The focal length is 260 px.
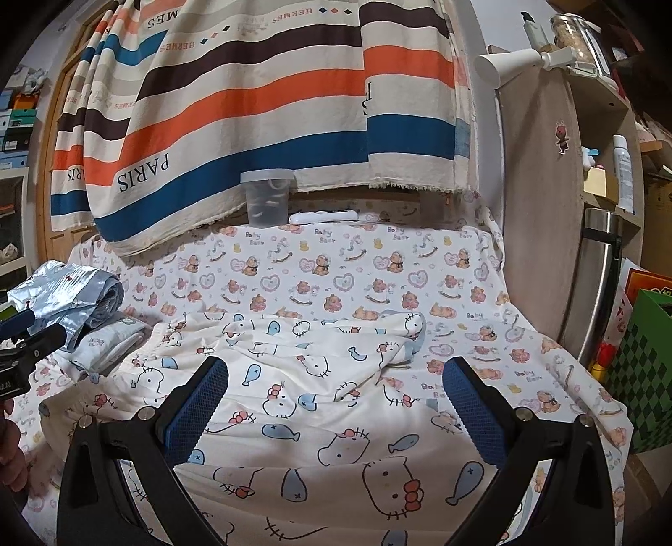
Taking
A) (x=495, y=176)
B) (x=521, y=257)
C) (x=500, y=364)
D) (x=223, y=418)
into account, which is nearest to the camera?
(x=223, y=418)

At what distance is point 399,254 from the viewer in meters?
0.448

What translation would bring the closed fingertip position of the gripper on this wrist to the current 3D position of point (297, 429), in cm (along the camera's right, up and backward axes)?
(-3.1, -7.6, -4.6)

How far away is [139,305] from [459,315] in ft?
2.133

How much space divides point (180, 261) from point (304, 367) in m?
0.374

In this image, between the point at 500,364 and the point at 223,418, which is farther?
the point at 500,364

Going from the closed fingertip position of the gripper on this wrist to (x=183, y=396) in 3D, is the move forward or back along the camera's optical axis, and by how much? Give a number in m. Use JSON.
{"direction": "back", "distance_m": 0.057}

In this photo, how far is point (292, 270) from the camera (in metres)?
0.461

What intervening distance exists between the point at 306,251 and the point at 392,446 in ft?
1.179

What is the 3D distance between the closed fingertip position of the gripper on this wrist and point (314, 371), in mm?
139

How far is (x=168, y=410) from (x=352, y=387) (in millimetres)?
189

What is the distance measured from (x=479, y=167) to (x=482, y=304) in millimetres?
327

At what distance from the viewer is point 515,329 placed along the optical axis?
0.316 m

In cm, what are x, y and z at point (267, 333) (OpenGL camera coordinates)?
(-9.6, -7.1, -35.3)

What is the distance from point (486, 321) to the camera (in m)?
0.377

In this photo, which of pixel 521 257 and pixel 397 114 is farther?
pixel 521 257

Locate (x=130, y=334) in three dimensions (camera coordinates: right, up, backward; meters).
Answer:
(-0.295, -0.074, -0.279)

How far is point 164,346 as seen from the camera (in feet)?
0.894

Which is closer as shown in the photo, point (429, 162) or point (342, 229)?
point (429, 162)

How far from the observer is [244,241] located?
46.5 cm

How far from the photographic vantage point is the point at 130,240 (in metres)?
0.409

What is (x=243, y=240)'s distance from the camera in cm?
46.5

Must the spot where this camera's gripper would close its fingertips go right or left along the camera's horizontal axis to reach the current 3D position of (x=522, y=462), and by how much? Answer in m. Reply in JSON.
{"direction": "right", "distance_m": 0.048}

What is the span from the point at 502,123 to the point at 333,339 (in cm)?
52.0

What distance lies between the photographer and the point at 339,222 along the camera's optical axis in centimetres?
47.3

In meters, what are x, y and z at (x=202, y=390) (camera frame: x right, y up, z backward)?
(-0.049, -0.039, -0.080)

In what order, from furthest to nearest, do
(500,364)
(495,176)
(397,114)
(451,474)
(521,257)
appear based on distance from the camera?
(495,176), (521,257), (397,114), (500,364), (451,474)
